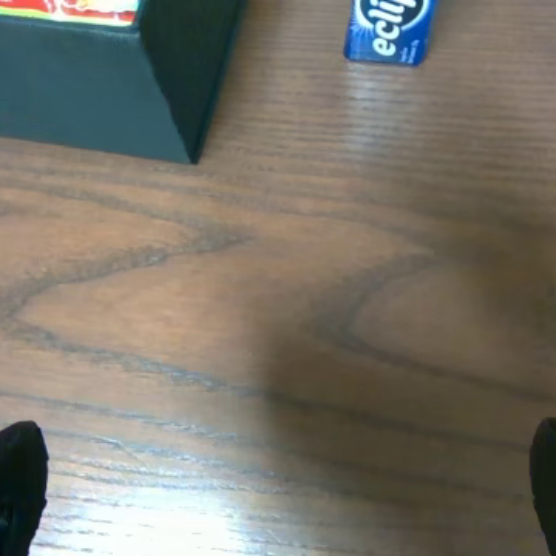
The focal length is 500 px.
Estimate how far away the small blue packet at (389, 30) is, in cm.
22.2
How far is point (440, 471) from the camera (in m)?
0.180
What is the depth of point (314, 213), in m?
0.217
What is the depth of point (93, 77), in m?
0.183
